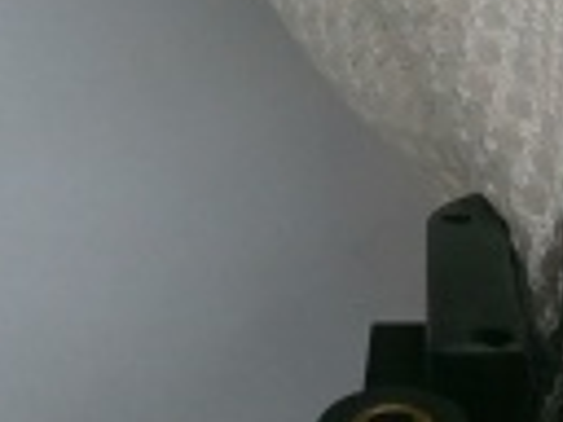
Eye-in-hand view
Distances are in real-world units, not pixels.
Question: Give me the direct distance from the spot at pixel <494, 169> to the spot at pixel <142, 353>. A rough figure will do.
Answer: 7cm.

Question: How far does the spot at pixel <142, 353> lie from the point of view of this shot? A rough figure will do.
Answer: 16cm.

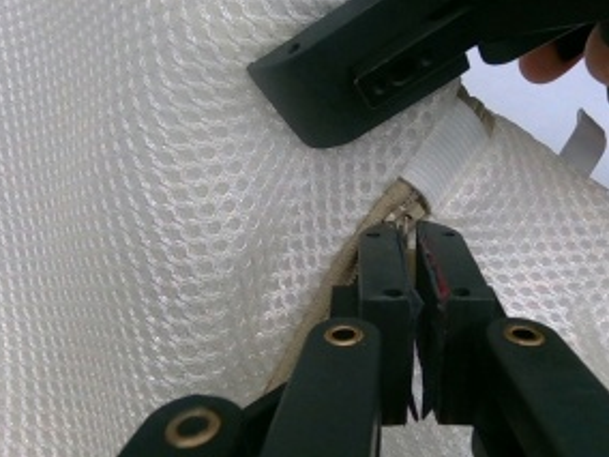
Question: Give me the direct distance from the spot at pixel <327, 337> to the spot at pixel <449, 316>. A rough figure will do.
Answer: 2cm.

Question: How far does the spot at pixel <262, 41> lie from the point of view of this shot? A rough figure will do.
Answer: 12cm.

